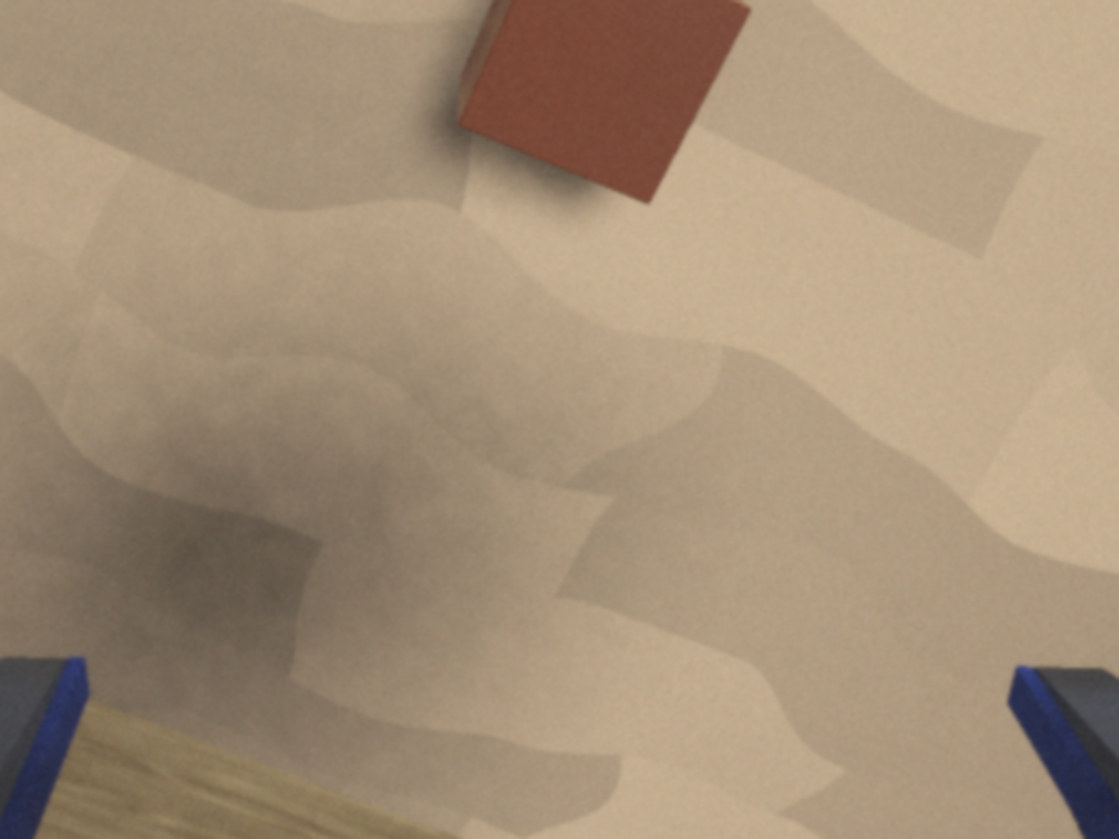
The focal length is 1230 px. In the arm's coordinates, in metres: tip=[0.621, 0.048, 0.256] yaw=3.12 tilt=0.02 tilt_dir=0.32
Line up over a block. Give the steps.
Block: at (596, 50)
Spot straight below the gripper: (508, 134)
Error right in the picture ~ 0.015 m
Error up in the picture ~ 0.029 m
Picture right, in the arm's axes = (cos(yaw), sin(yaw)) = (cos(3.12), sin(3.12)) = (-1.000, 0.022)
Picture up, in the arm's axes = (-sin(yaw), cos(yaw)) = (-0.022, -1.000)
Move = error right * picture right + error up * picture up = 0.015 * (-1.000, 0.022) + 0.029 * (-0.022, -1.000) = (-0.016, -0.029) m
New position = tip + move = (0.621, 0.048) + (-0.016, -0.029) = (0.605, 0.019) m
Distance to move = sqrt((-0.016)**2 + (-0.029)**2) = 0.033 m
Lined up before moving (within 0.02 m)? 0.033 >= 0.02, so no
